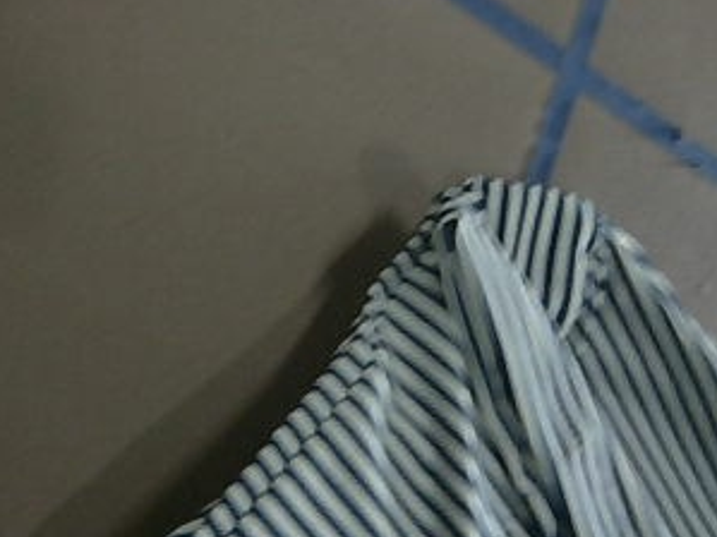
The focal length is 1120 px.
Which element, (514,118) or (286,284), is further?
(514,118)

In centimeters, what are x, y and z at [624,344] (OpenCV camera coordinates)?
(8.1, 2.3, 35.1)

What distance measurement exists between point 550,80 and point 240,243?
11.6 centimetres

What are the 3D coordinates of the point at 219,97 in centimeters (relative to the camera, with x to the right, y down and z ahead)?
(-3.6, -4.4, 28.5)

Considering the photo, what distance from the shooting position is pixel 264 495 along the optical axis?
0.287 m

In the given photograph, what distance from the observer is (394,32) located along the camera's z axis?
31.1 cm

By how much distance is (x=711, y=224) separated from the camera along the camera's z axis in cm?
37.6

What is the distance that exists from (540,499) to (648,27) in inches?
6.14

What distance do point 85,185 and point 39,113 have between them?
0.021 meters

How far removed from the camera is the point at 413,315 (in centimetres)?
31.3

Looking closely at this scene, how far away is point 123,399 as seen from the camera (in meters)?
0.275

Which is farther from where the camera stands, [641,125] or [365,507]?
[641,125]

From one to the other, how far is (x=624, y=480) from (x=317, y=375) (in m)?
0.110

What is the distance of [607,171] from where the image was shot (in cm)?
35.5

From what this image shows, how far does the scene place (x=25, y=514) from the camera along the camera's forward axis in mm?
262

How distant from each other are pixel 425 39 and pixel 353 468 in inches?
4.76

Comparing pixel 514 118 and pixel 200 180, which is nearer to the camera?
pixel 200 180

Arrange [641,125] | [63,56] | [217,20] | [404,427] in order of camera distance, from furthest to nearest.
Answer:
1. [641,125]
2. [404,427]
3. [217,20]
4. [63,56]

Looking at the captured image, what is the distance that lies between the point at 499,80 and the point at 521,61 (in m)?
0.011

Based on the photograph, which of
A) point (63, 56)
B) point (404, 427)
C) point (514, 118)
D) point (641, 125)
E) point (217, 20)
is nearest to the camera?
point (63, 56)

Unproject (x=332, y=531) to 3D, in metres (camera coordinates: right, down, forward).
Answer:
(-0.007, 0.067, 0.296)

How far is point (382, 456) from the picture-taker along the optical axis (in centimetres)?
30.6

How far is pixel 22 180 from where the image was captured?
259 millimetres
